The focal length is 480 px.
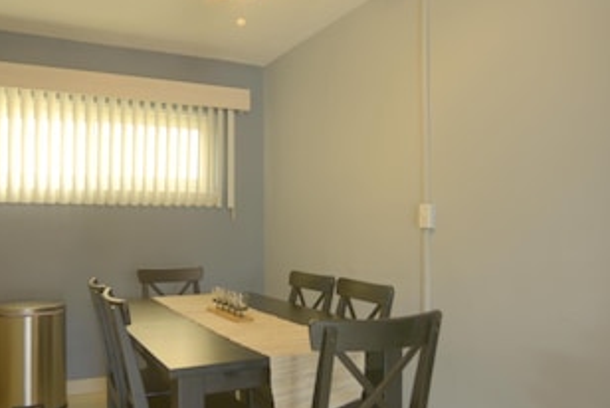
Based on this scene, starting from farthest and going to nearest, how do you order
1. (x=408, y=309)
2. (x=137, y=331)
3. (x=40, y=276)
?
1. (x=40, y=276)
2. (x=408, y=309)
3. (x=137, y=331)

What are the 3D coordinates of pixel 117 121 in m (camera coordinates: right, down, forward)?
(-1.44, -0.61, 3.55)

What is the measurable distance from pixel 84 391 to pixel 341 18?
320 cm

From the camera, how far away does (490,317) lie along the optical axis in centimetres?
235

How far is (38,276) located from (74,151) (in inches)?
37.1

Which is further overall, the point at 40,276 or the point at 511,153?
the point at 40,276

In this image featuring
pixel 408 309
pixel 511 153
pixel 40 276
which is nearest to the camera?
pixel 511 153

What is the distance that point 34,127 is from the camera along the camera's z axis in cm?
326

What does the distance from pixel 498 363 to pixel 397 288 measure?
0.68 m

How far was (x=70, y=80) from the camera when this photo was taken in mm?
3310

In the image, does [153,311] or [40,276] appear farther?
[40,276]

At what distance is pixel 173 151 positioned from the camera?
378 centimetres

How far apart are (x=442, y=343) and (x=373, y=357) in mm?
847

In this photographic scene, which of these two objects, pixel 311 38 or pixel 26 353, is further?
pixel 311 38

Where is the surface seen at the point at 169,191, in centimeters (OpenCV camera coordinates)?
(-110, -9, 374)

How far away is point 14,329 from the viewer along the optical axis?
276 cm

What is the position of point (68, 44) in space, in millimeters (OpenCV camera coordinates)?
(-1750, -1150, 3430)

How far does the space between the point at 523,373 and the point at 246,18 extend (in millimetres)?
2645

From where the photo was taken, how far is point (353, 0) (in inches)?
125

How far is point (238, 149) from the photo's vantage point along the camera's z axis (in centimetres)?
412

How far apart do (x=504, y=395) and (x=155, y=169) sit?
2761 mm

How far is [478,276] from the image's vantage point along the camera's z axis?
7.93 feet

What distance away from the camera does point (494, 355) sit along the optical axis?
2.32 metres
